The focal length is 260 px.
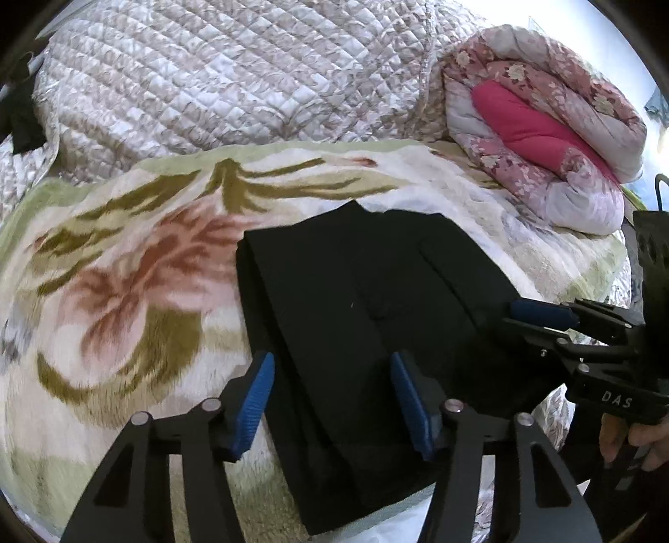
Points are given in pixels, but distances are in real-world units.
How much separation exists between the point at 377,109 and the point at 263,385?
1.757 feet

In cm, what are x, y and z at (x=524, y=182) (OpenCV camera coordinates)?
(35.3, -19.0, 34.1)

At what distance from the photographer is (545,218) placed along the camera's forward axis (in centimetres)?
31.5

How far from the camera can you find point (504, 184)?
0.387m

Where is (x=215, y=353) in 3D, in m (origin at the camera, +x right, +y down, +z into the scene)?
(-0.069, 0.041, 0.141)

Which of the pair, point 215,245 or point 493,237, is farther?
point 493,237

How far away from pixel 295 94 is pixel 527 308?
0.458 meters

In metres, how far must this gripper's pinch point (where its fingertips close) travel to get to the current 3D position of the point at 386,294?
0.052

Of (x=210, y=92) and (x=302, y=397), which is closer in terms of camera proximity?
(x=302, y=397)

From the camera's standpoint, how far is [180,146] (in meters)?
0.343

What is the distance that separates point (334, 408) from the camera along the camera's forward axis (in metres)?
0.107

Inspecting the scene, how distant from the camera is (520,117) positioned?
11.98 inches

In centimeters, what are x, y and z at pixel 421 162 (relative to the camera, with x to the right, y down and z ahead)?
(15.1, -20.7, 37.2)

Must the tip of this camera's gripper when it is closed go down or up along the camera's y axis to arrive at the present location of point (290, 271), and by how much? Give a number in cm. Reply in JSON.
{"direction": "up", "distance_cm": 4.4}

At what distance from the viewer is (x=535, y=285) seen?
0.724 feet

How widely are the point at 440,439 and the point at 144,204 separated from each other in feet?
1.180

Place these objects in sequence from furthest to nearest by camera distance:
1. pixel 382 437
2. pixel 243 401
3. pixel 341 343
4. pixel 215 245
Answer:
pixel 215 245 > pixel 341 343 > pixel 382 437 > pixel 243 401

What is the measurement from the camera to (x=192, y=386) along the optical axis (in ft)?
0.409

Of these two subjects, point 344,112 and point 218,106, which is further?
point 344,112

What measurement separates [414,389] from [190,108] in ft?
1.579

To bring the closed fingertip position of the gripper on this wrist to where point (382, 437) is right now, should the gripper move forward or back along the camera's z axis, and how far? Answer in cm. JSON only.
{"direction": "back", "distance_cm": 3.0}

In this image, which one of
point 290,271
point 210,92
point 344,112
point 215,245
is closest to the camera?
point 290,271

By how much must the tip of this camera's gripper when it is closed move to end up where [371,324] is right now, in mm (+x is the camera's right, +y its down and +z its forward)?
(23, -14, 8)

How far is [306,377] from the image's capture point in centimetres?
11.5

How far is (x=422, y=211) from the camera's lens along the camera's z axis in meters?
0.277

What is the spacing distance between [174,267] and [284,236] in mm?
94

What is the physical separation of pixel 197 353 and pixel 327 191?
22.6 cm
